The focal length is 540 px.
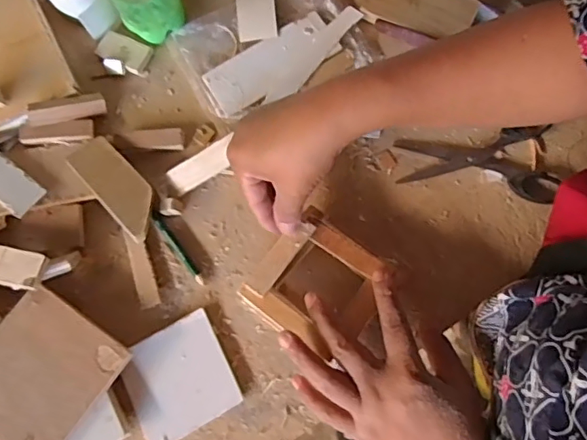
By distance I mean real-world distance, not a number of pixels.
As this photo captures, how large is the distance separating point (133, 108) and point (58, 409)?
0.26 meters

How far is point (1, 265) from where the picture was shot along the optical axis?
0.44 meters

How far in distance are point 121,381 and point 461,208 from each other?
31.7 cm

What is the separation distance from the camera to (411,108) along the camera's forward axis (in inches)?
13.50

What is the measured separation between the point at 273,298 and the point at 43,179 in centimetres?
22.7

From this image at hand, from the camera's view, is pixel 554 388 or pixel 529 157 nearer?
pixel 554 388

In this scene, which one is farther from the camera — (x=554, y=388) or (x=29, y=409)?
(x=29, y=409)

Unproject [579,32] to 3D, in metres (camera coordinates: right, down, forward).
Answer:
(0.175, -0.114, 0.310)

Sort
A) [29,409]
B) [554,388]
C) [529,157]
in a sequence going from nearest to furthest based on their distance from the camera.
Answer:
[554,388], [29,409], [529,157]

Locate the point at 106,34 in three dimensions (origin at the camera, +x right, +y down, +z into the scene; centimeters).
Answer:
(-18.0, -17.9, 52.2)

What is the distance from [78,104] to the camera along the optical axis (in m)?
0.49

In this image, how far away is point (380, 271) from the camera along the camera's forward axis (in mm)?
420

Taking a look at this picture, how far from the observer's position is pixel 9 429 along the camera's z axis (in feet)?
1.38

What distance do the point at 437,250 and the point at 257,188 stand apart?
0.17m

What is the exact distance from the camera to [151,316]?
0.46m

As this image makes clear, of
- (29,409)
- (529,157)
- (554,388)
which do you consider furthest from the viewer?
(529,157)

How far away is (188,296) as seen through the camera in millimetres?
464

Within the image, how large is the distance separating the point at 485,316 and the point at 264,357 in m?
0.18

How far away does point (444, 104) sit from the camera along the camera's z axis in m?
0.34

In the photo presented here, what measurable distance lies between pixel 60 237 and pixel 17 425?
146 millimetres

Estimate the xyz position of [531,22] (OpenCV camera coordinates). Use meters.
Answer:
(0.151, -0.125, 0.324)

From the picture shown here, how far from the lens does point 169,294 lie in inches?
18.28

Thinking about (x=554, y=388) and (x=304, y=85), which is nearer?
(x=554, y=388)
